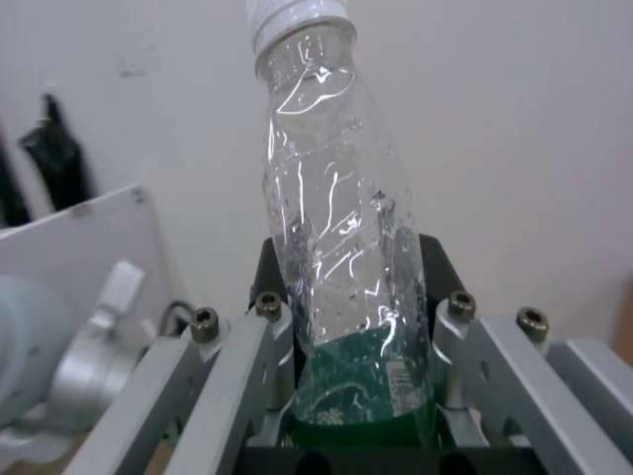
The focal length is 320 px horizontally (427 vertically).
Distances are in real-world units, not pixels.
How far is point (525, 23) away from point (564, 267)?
270 millimetres

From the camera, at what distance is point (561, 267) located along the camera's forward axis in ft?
1.577

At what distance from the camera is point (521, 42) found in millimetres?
424

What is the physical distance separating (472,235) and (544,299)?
132 mm

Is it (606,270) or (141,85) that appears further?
(141,85)

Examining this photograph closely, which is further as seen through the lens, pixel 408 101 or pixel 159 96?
pixel 159 96

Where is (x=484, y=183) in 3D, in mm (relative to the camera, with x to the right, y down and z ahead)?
(256, -63, 491)

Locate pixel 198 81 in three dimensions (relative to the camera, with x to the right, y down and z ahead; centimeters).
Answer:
(-24.1, -23.8, 64.9)

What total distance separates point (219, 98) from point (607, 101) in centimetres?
61.4

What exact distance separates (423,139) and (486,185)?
0.358 feet

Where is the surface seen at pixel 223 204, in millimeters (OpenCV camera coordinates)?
(-208, -57, 717)

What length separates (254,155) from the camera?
2.120ft

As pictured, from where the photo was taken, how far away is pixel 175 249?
0.830 m

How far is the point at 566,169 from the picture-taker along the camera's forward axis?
17.50 inches

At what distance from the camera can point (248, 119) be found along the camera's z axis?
2.057ft

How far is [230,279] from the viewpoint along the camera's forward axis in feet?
2.564

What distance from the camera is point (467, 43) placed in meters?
0.448

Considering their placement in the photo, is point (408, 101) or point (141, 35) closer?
point (408, 101)

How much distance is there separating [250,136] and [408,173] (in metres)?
0.310

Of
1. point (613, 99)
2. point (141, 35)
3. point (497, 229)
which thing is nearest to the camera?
point (613, 99)

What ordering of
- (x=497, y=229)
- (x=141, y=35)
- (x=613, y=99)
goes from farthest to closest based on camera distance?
1. (x=141, y=35)
2. (x=497, y=229)
3. (x=613, y=99)

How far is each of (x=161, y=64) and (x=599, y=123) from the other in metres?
0.754

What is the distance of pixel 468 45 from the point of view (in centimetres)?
44.8
